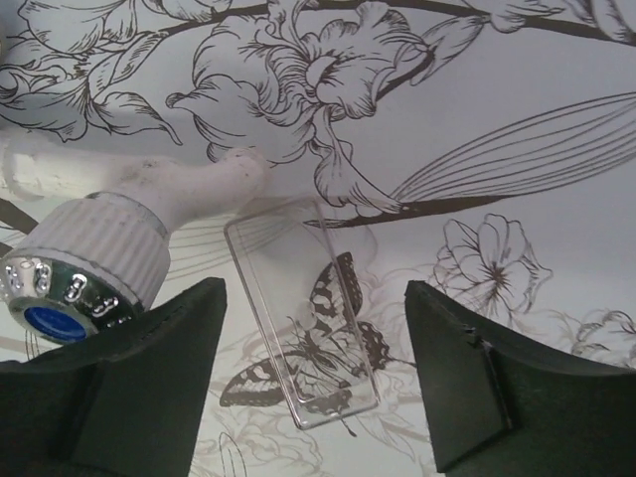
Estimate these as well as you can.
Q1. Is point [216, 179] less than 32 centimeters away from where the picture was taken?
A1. yes

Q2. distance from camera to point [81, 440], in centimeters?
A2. 6.4 centimeters

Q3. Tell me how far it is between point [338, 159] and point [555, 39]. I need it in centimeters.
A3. 10.2 centimeters

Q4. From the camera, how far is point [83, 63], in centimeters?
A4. 15.3 centimeters

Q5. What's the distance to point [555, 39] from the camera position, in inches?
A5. 6.3 inches

